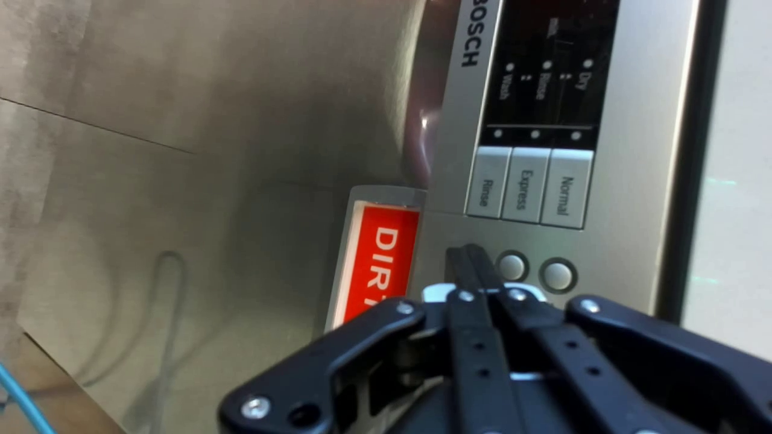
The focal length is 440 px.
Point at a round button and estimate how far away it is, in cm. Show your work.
Pixel: (558, 275)
Edge pixels: (558, 261), (558, 292)
Span in pixels = 292 - 261 = 31 px
True span: about 1.2 cm
Depth = focal length * true span / span in pixels = 440 * 1.2 / 31 = 17.0 cm
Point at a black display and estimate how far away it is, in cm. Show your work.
Pixel: (556, 32)
Edge pixels: (492, 63), (606, 80)
Span in pixels = sqrt((606 - 492)^2 + (80 - 63)^2) = 115 px
True span: about 4.8 cm
Depth = focal length * true span / span in pixels = 440 * 4.8 / 115 = 18.4 cm
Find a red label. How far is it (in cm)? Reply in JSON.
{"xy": [389, 223], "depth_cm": 22.8}
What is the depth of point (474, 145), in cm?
19.5
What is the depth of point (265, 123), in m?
0.339
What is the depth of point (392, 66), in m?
0.260
